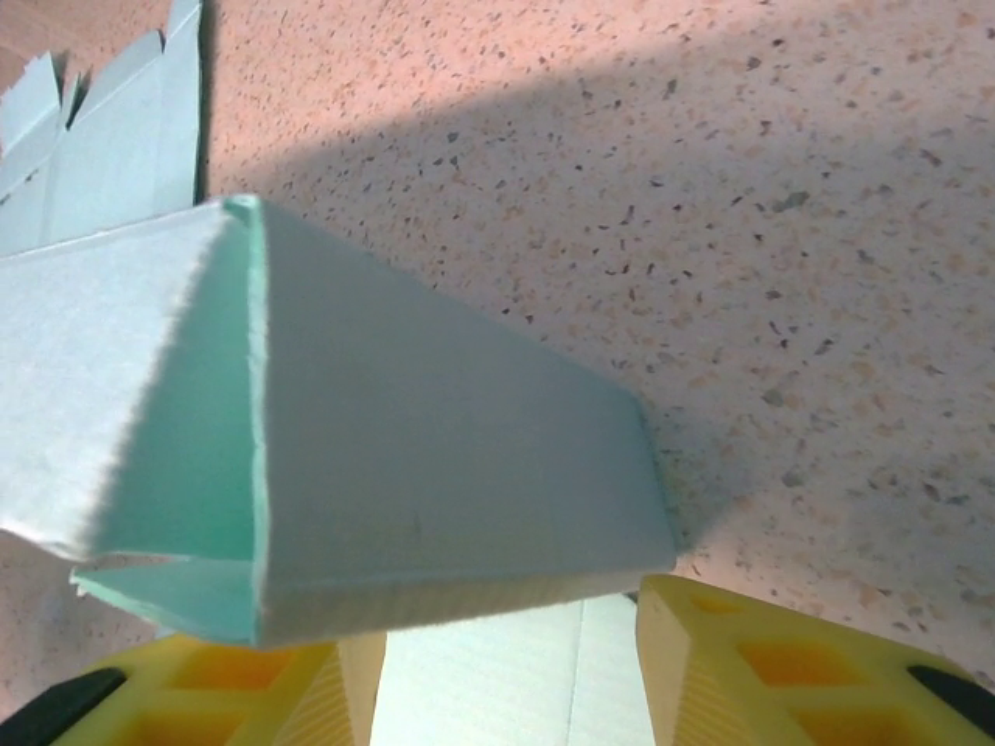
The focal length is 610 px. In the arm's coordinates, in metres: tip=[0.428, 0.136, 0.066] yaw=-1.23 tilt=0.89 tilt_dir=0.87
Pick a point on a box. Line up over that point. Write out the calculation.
Box: pixel (436, 484)
Spot straight below the gripper: (636, 586)
Gap right in the image ≈ 0.008 m (measured in the arm's xy plane; from this camera angle, the point appears left of the landing spot)
Gap up in the image ≈ 0.016 m
Image right, in the arm's axes = (cos(yaw), sin(yaw)) = (cos(-1.23), sin(-1.23)) = (0.334, -0.942)
Image up, in the arm's axes = (-sin(yaw), cos(yaw)) = (0.942, 0.334)
Move = gap right × image right + gap up × image up = 0.008 × (0.334, -0.942) + 0.016 × (0.942, 0.334) = (0.018, -0.002) m
New position = tip + move = (0.428, 0.136) + (0.018, -0.002) = (0.446, 0.134) m
Distance to move = √(0.018² + (-0.002)²) = 0.018 m
Lined up to begin with (within 0.02 m)? 0.018 < 0.02, so yes
